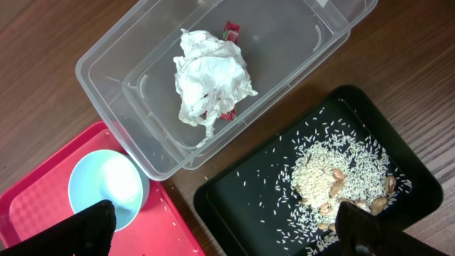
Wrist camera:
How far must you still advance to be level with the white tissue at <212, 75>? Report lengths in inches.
The approach-axis offset between the TCP and the white tissue at <212, 75> is 9 in.
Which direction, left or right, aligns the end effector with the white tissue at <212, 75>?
From the hand's current position, the white tissue at <212, 75> is to the left.
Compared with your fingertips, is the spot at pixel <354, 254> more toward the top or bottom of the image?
The spot at pixel <354, 254> is nearer the bottom of the image than the fingertips.
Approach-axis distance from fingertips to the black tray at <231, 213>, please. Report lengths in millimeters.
Looking down the gripper's axis, the fingertips are behind the black tray at <231, 213> by 192 mm.
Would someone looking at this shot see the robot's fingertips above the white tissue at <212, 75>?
No.
